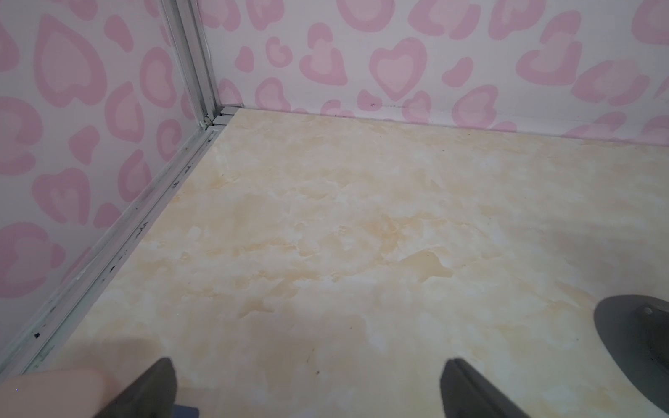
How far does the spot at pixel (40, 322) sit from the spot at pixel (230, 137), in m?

0.270 m

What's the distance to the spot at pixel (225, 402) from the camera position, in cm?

17.3 cm

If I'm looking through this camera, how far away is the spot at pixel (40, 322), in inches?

9.3 in

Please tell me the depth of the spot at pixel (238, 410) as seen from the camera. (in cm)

17.1 cm

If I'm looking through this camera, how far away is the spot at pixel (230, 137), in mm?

372 mm

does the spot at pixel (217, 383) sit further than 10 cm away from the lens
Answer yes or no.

yes

